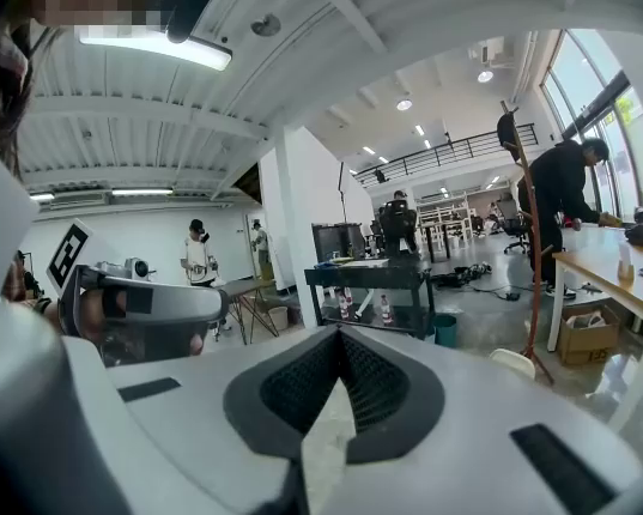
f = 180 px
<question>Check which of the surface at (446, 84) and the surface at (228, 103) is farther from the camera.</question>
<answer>the surface at (446, 84)</answer>
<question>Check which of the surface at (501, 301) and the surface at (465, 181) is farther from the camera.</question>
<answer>the surface at (465, 181)</answer>
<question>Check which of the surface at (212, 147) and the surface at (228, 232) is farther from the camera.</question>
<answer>the surface at (228, 232)</answer>
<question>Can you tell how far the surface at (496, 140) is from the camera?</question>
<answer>360 cm from the camera.</answer>
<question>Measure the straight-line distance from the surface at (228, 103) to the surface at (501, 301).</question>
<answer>About 361 cm.</answer>
